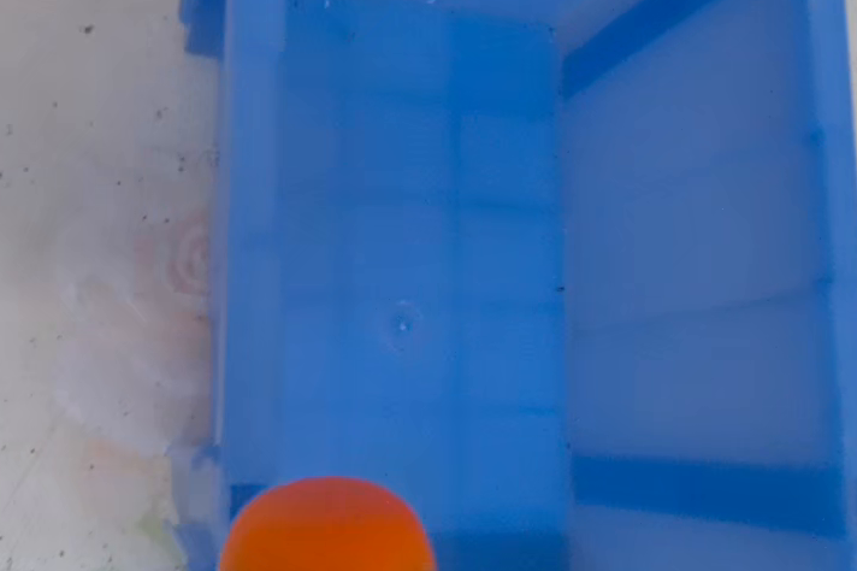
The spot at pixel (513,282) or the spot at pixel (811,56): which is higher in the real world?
the spot at pixel (811,56)
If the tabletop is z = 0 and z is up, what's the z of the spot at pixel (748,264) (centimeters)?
roughly 8.3 centimeters
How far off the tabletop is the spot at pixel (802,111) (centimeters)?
roughly 10.2 centimeters
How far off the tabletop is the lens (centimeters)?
roughly 26.0 centimeters
